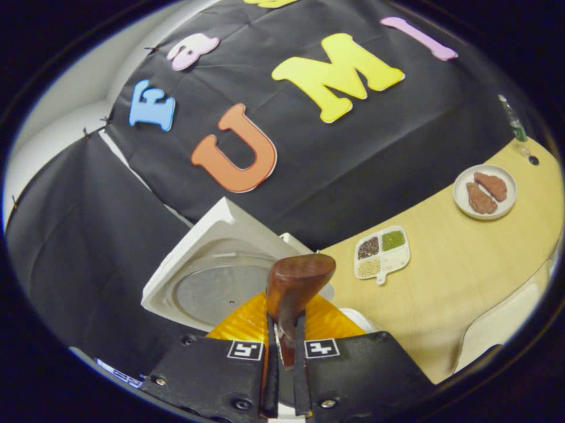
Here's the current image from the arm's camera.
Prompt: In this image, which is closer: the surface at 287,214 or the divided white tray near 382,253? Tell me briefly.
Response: The divided white tray near 382,253 is closer.

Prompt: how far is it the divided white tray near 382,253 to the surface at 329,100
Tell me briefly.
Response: Around 0.531 metres.

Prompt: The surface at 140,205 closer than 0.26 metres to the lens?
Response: No.

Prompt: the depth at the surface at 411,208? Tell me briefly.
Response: Its depth is about 0.493 metres.

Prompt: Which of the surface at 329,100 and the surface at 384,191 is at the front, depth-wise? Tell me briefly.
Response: the surface at 329,100

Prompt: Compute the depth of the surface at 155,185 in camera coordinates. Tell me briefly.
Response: Depth: 0.730 metres.

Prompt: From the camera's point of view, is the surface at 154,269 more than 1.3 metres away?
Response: No.

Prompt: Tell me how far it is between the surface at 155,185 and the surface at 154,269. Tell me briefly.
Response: It's about 0.437 metres.

